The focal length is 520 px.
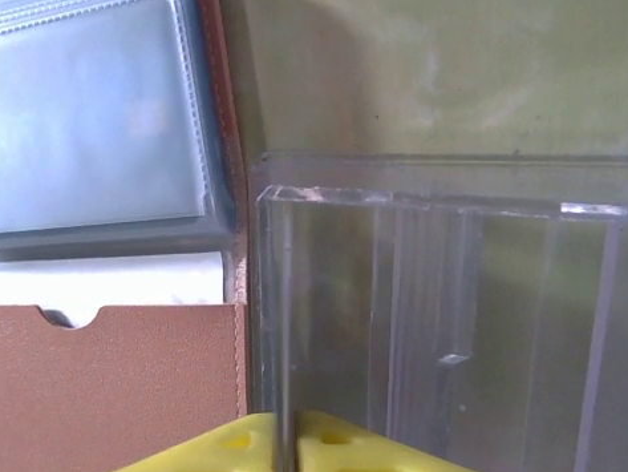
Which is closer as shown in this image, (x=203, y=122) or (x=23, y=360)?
(x=203, y=122)

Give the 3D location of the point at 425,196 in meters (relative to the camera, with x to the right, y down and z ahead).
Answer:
(0.026, -0.009, 0.123)

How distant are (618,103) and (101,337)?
0.445 feet

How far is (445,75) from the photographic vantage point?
4.62 inches

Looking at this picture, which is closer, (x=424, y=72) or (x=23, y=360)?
(x=424, y=72)

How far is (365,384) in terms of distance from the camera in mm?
137

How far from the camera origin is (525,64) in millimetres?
113

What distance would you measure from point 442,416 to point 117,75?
0.384 feet

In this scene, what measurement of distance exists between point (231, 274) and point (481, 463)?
0.080 meters

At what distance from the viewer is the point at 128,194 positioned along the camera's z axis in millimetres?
125

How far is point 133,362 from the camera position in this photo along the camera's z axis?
135 millimetres

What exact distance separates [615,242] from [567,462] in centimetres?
5.5

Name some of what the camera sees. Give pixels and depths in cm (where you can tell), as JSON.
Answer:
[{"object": "clear ridged tray", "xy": [471, 313]}, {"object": "card holder", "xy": [73, 245], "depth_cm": 13.7}]

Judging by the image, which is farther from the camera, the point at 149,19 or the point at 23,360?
the point at 23,360

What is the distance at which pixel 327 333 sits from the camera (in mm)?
137

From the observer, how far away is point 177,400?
0.133 m

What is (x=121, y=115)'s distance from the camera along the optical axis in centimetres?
12.1

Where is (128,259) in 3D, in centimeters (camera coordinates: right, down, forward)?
(-5.0, 0.6, 13.6)
